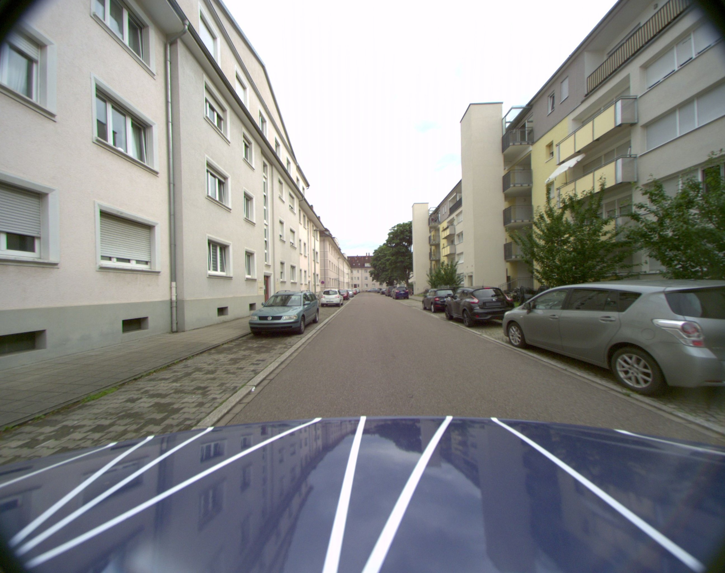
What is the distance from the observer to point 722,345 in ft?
10.0

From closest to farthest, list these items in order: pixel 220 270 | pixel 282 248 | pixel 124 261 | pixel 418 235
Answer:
pixel 124 261 < pixel 220 270 < pixel 282 248 < pixel 418 235

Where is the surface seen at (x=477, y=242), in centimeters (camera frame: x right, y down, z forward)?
(922, -382, 2062)

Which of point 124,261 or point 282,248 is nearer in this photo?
point 124,261

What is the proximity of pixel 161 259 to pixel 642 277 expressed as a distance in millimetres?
19887

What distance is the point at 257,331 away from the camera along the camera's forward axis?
7.48 m

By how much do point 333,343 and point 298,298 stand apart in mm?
2811

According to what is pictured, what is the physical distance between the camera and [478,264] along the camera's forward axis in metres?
20.6

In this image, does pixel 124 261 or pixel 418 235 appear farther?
pixel 418 235

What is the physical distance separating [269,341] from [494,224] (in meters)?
19.6

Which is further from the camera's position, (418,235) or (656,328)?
(418,235)

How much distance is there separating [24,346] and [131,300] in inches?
88.9

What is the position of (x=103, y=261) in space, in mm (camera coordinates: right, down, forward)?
(-6677, -722, 6538)

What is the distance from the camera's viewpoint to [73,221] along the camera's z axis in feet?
18.7

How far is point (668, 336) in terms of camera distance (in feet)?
10.8

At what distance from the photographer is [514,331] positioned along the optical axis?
6490mm

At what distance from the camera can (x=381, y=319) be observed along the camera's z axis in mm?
12698

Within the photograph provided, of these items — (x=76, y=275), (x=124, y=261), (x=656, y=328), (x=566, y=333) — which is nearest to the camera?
(x=656, y=328)

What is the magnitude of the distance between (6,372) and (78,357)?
3.79 ft

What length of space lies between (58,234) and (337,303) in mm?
16265

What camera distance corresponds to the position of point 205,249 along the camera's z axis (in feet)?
31.9

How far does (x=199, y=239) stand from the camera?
30.9 feet

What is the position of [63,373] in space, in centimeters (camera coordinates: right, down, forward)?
(-576, 161, 489)
